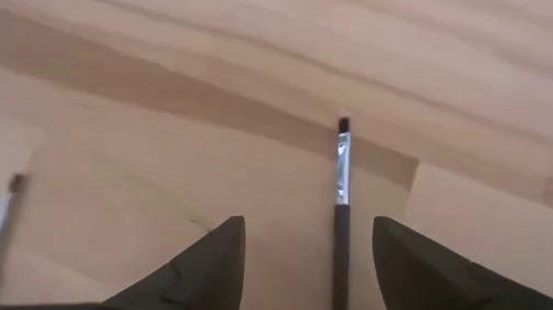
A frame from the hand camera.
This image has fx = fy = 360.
> how far is the silver ferrule @ (343,137) in front of gripper along the direction its pointing
[A] 10 cm
[B] 5 cm
B
> Say whether the arm needs to shift left or right to align with the silver ferrule @ (343,137).
[A] right
[B] left
A
> In the image, to point at the silver ferrule @ (343,137), up or down for the end effector?
[A] up
[B] down
A
